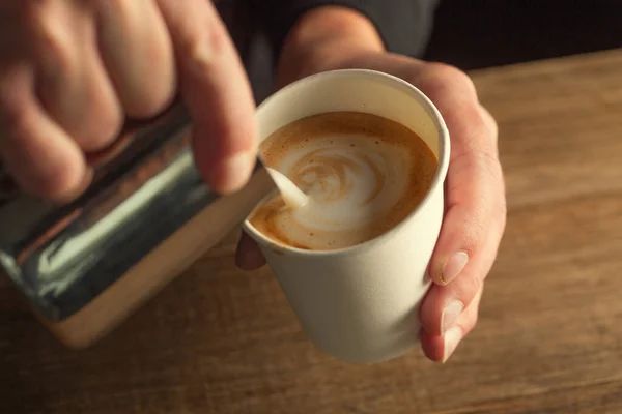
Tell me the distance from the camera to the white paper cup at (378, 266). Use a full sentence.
The camera sees the white paper cup at (378, 266) at a depth of 36.8 centimeters.

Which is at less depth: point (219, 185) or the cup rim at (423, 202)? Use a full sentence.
Measured from the camera, the closer of point (219, 185) and the cup rim at (423, 202) is point (219, 185).

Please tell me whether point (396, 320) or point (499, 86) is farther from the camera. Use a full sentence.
Measured from the camera, the farther of point (396, 320) and point (499, 86) is point (499, 86).

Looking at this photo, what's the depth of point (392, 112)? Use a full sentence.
In this image, the depth of point (392, 112) is roughly 42.8 centimeters.

